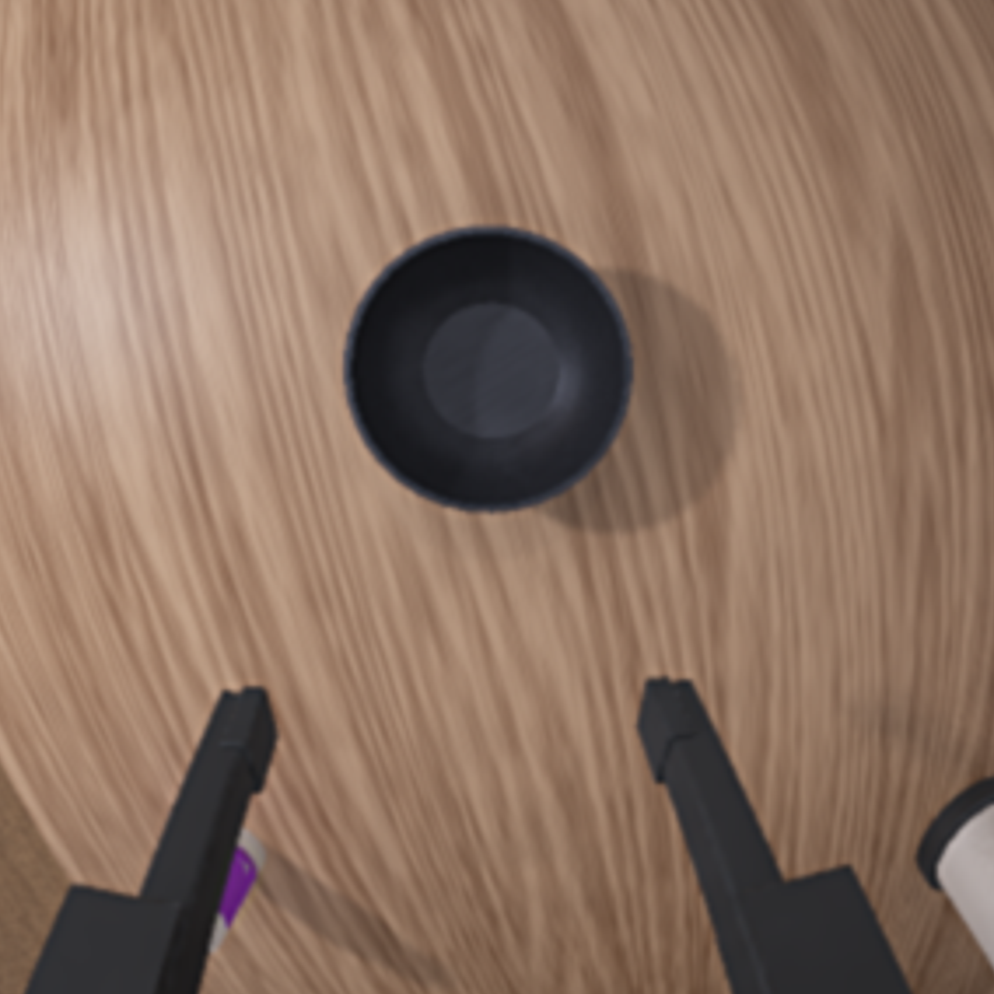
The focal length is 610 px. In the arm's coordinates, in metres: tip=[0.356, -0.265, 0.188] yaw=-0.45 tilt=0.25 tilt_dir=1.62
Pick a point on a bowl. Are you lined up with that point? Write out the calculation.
Bowl: pixel (488, 369)
Where the gripper would land: (494, 535)
Gap right in the picture: about -0.001 m
Gap up in the picture: about 0.074 m
Picture right, in the arm's axes = (cos(yaw), sin(yaw)) = (cos(-0.45), sin(-0.45)) = (0.900, -0.435)
Picture up, in the arm's axes = (-sin(yaw), cos(yaw)) = (0.435, 0.900)
Move = gap right * picture right + gap up * picture up = -0.001 * (0.900, -0.435) + 0.074 * (0.435, 0.900) = (0.031, 0.067) m
New position = tip + move = (0.356, -0.265) + (0.031, 0.067) = (0.387, -0.198) m
Length of the move = sqrt(0.031^2 + 0.067^2) = 0.074 m
Lined up (within 0.02 m)? 0.074 >= 0.02, so no
